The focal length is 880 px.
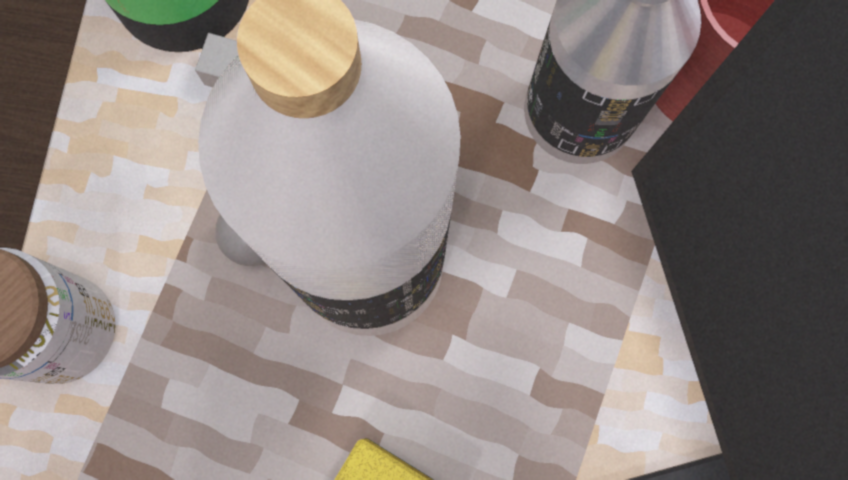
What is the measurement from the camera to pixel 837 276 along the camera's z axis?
0.800ft

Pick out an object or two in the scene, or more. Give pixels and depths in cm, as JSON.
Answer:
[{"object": "bottle", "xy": [335, 161], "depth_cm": 25.0}]

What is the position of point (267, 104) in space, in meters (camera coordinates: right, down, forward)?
(-0.041, -0.035, 0.230)

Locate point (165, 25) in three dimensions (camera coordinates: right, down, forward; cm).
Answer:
(-15.1, -12.5, 51.4)

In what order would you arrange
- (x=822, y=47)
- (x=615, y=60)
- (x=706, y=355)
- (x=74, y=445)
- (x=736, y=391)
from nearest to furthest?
(x=822, y=47)
(x=736, y=391)
(x=706, y=355)
(x=615, y=60)
(x=74, y=445)

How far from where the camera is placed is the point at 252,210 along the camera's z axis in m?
0.28

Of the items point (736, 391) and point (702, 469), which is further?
point (702, 469)

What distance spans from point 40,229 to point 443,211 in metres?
0.32

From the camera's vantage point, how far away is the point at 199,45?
547mm

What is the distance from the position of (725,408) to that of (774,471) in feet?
0.13

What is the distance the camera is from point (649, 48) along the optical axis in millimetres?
396

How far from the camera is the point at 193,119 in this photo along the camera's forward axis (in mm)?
543

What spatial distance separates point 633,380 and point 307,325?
0.632 ft

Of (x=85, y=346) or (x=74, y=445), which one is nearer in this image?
(x=85, y=346)

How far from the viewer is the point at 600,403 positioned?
0.51 m

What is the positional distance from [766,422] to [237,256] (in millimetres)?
293

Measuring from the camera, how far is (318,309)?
1.404 feet

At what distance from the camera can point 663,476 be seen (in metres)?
0.49
